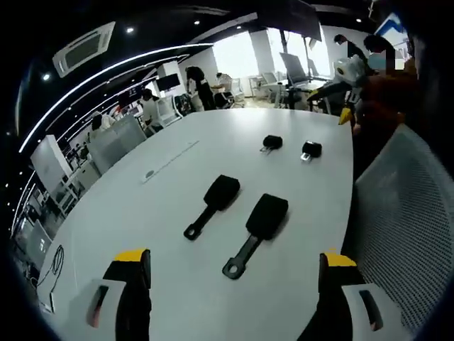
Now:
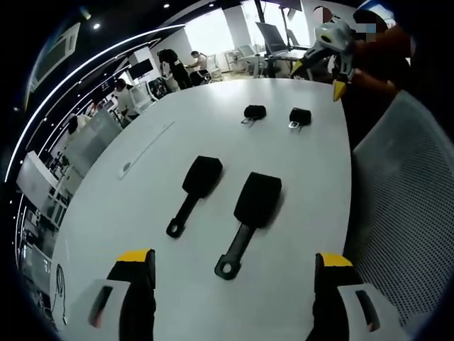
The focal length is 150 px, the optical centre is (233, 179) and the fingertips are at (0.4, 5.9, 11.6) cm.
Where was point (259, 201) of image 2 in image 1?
[268, 217]
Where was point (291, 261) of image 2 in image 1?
[289, 269]
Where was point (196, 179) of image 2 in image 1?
[216, 194]
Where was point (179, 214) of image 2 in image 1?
[197, 221]
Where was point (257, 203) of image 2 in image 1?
[266, 218]
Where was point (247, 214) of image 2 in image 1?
[256, 227]
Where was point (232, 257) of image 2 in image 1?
[239, 261]
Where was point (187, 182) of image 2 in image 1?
[208, 196]
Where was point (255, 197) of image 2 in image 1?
[266, 214]
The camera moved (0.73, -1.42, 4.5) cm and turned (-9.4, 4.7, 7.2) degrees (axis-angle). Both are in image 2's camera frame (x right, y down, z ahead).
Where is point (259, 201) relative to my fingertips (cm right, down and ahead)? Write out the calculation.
In image 1: (268, 217)
Lens distortion: too large to triangulate
Estimated depth: about 19.6 cm
Right of the camera = (x - centre x) * depth / focal length = (259 - 233) * 19.6 / 150 = 3.4 cm
Down from the camera = (y - centre y) * depth / focal length = (201 - 179) * 19.6 / 150 = 2.9 cm
Offset = (right, down, depth) - fingertips = (3.4, 2.9, 19.6) - (0.4, 5.9, 11.6) = (3.0, -3.0, 8.0) cm
Between the fingers? no
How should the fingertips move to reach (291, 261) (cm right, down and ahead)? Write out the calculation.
In image 1: (289, 269)
Lens distortion: too large to triangulate
Estimated depth: about 16.2 cm
Right of the camera: about 7.4 cm
Down from the camera: about 10.5 cm
Offset = (right, down, depth) - fingertips = (7.4, 10.5, 16.2) - (0.4, 5.9, 11.6) = (7.0, 4.6, 4.6) cm
Between the fingers? no
